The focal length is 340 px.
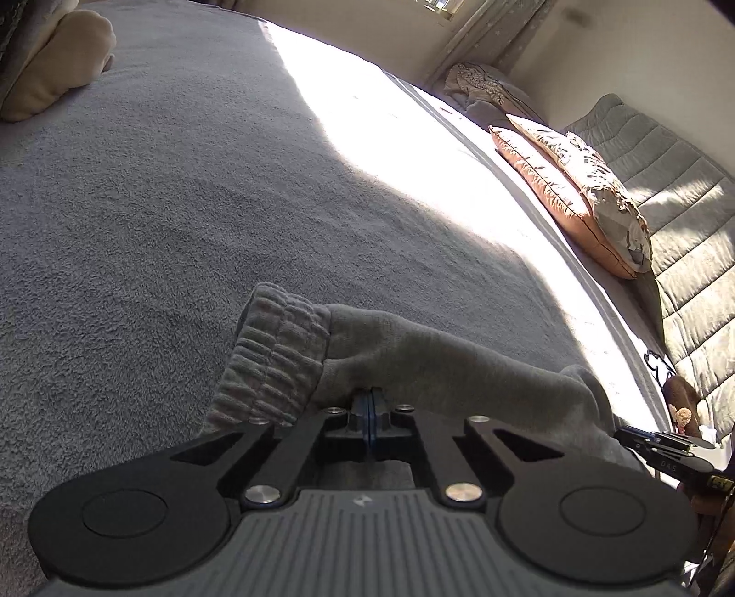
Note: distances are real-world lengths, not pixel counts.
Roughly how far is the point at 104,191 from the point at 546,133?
3.988 feet

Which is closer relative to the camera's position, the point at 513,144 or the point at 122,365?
the point at 122,365

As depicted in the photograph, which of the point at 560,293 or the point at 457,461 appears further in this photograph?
the point at 560,293

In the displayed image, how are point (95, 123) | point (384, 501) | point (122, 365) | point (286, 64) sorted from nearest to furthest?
point (384, 501) → point (122, 365) → point (95, 123) → point (286, 64)

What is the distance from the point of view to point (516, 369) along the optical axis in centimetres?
20.0

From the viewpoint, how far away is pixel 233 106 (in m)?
0.336

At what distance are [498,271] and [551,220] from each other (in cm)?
58.2

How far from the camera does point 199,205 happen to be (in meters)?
0.212

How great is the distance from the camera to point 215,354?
0.159m

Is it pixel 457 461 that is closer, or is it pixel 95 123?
pixel 457 461

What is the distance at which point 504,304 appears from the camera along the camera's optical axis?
35.1 centimetres

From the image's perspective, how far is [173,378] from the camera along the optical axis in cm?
14.0

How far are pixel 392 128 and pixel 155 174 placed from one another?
47.7 cm

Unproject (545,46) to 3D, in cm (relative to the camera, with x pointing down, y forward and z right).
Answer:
(-195.2, 166.3, 135.2)

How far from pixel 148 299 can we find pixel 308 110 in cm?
39.9

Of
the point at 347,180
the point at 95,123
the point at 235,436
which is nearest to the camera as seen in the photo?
the point at 235,436

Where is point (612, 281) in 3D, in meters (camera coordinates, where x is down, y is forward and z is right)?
(-0.087, 0.809, 0.743)

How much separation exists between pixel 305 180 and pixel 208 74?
295 mm

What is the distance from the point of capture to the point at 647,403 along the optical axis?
1.456ft

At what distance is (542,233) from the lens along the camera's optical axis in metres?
0.650

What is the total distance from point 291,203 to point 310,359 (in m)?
0.168

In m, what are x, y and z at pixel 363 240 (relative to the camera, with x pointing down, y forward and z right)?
(-0.060, 0.286, 0.001)

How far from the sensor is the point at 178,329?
0.155m
